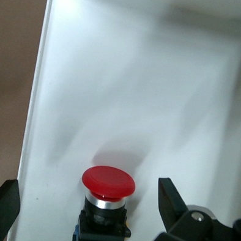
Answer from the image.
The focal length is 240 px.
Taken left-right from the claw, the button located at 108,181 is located 14 mm to the right.
